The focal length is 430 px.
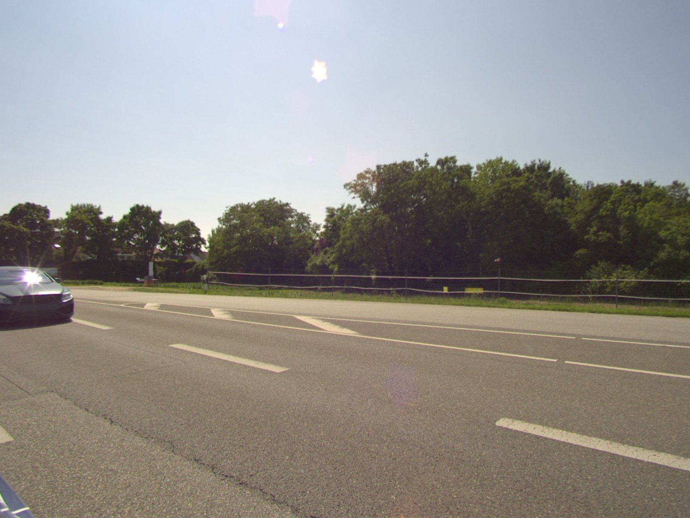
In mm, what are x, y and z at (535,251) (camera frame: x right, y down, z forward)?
(19152, -699, 44540)

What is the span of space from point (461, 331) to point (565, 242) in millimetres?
39976

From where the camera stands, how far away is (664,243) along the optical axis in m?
38.6

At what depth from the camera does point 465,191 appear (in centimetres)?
5034

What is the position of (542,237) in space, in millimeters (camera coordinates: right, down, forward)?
(20970, -2276, 46817)

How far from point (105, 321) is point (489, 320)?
10037 mm

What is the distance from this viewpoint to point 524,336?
27.3 feet

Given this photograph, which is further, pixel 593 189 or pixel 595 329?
pixel 593 189

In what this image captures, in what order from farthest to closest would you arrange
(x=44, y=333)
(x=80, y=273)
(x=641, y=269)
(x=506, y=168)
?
(x=80, y=273), (x=506, y=168), (x=641, y=269), (x=44, y=333)

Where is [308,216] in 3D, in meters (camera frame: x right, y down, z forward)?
(-6.80, -7.57, 79.10)

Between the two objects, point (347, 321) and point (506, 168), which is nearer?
point (347, 321)

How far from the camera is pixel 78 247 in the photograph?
7545cm

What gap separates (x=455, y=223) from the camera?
5472 cm

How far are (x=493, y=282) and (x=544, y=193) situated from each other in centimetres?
1548

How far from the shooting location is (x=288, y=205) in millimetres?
73577

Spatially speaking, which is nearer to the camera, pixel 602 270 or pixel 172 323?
pixel 172 323

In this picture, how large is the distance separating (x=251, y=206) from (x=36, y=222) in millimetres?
34749

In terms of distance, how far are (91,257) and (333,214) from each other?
1971 inches

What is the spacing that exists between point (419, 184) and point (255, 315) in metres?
38.1

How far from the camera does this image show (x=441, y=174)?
5016 centimetres

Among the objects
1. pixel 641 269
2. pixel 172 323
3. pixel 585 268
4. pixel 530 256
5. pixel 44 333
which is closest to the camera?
pixel 44 333

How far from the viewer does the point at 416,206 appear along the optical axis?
155ft

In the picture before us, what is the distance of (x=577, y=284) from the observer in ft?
131
